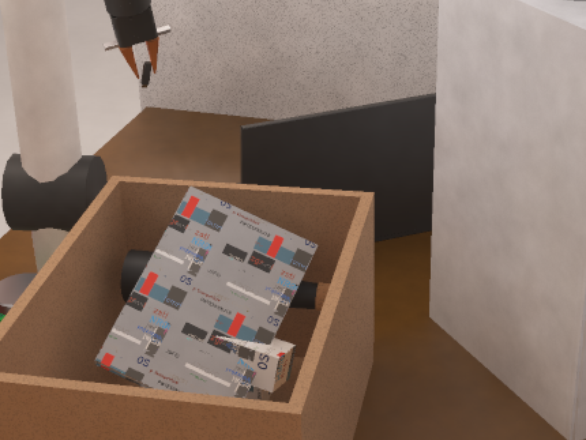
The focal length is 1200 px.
(1) How far away does the book located at (206, 300) sit from the point where this was shot, in feet? Roughly is fine.
Solution: 4
(2) Checking: how far is point (258, 313) from my camera right now, in feet? Roughly is fine.
Solution: 4
(3) Tell me the distance from the camera to point (509, 318). Report lengths in feet. Roughly is fine.
Solution: 4
(4) Are the camera and point (55, 52) more than 6 feet apart?
Solution: no
(5) Point (465, 241) — depth, in feet? Roughly is fine.
Solution: 4
(6) Depth estimate for point (544, 233), please. Report lengths in feet. Roughly is fine.
Solution: 4
(7) Let me know the depth of point (166, 345). Report lengths in feet. Roughly is fine.
Solution: 4
